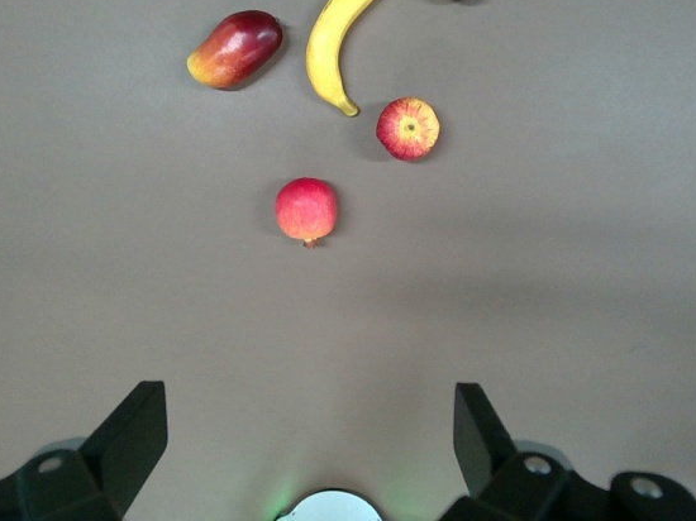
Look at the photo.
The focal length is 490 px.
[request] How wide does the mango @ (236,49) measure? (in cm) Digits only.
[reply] 7
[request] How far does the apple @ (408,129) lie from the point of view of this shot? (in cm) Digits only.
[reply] 57
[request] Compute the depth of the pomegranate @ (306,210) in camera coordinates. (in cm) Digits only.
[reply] 58
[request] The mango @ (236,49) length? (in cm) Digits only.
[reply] 12
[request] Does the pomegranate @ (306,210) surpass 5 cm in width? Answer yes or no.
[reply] yes
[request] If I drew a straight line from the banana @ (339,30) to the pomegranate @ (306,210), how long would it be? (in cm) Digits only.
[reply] 22
